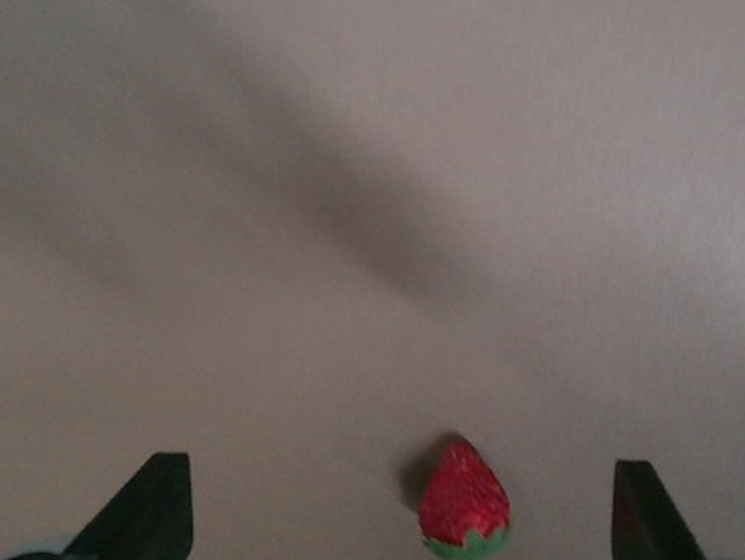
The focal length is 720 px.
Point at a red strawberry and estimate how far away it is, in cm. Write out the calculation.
Position in the image: (466, 503)
Opposite edges: (445, 556), (488, 470)
Apparent size = sqrt((488 - 445)**2 + (556 - 470)**2) = 96 px
Actual size ~ 3.0 cm
Depth = focal length * actual size / apparent size = 720 * 3.0 / 96 = 22.5 cm
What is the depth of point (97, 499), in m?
0.25
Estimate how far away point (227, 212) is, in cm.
22.8
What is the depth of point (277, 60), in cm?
21.8
